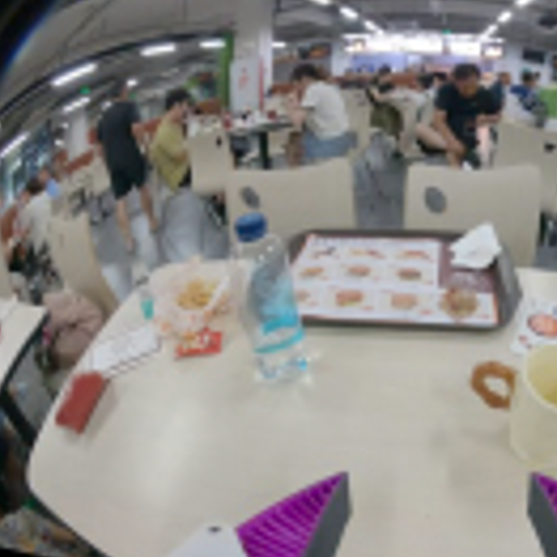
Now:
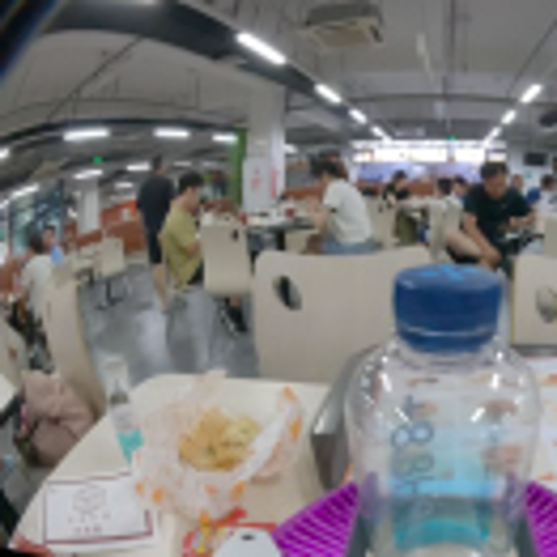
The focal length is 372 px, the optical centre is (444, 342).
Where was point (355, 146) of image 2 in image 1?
[346, 39]
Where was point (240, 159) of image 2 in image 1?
[227, 62]
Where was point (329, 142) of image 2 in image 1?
[320, 36]
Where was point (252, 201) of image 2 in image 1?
[240, 99]
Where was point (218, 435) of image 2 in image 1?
[198, 291]
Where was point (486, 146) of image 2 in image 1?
[483, 40]
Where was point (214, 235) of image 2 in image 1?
[200, 143]
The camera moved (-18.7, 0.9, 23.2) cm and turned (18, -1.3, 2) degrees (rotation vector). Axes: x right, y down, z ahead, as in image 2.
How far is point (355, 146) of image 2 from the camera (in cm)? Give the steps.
Same point in image 1: (346, 39)
Lens distortion: too large to triangulate
Depth by eye: about 678.5 cm
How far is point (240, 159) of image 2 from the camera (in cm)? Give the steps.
Same point in image 1: (227, 62)
Lens distortion: too large to triangulate
Depth by eye: about 564.3 cm
